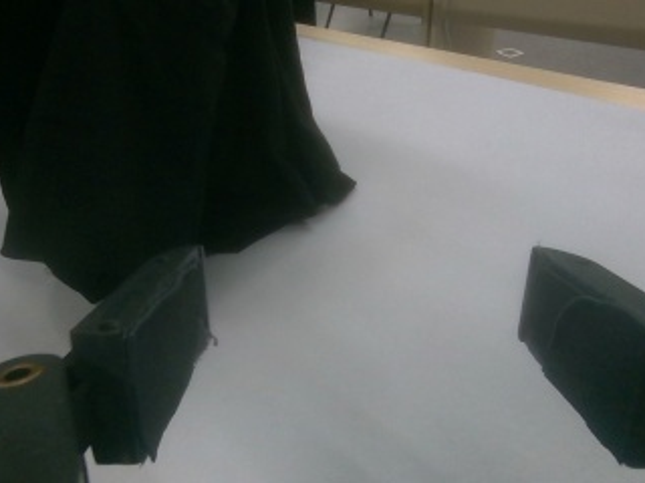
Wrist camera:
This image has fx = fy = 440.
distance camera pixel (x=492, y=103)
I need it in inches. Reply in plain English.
Pixel (x=492, y=103) appears at a camera distance of 14.8 inches.
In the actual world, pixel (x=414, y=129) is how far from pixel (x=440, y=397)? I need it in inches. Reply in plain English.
The segment joining pixel (x=414, y=129) and pixel (x=440, y=397) has a length of 9.1 inches.
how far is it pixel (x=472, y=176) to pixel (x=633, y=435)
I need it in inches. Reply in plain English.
Straight-line distance, pixel (x=472, y=176) to pixel (x=633, y=435): 9.9 inches.
